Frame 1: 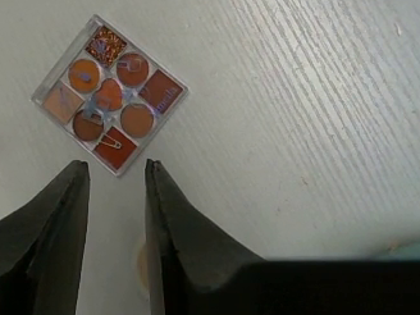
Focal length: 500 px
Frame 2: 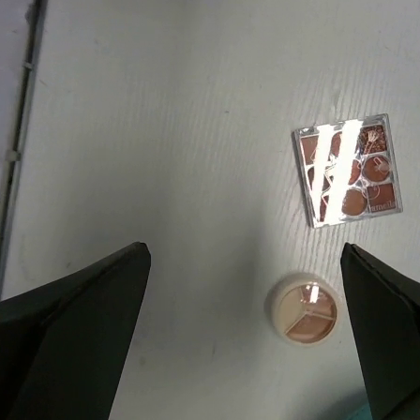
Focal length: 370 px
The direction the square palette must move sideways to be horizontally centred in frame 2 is left.
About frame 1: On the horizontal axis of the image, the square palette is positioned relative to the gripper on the left.
